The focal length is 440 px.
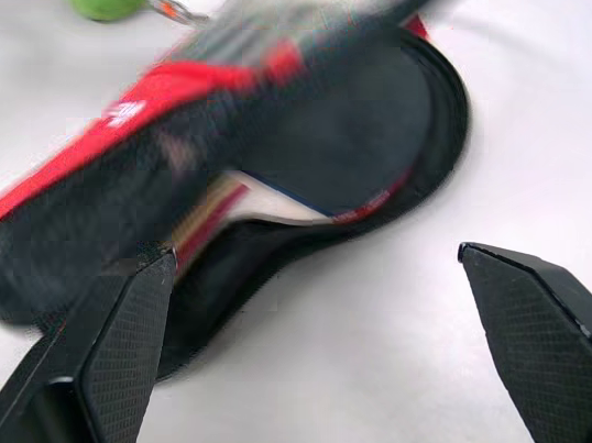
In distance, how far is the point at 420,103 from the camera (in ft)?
0.90

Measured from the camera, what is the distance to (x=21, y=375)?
58mm

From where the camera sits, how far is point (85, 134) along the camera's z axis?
166mm

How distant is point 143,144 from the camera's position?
5.70 inches

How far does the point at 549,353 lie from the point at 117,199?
0.13 metres

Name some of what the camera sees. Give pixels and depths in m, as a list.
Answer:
- table tennis paddle (288, 196): 0.229 m

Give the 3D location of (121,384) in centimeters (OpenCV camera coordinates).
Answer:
(-2.9, 2.7, 6.9)

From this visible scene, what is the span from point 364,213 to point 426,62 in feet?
0.43

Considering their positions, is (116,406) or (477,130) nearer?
(116,406)

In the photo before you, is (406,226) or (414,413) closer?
(414,413)

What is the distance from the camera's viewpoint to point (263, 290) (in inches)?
8.05

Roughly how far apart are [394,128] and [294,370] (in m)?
0.15

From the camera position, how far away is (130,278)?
7.6 cm

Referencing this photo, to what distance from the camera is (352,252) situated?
22.2cm

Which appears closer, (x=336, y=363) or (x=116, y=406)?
(x=116, y=406)

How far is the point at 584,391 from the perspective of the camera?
0.07m

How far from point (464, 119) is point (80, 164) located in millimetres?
221

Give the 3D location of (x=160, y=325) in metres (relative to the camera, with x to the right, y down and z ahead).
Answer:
(-0.029, 0.022, 0.091)
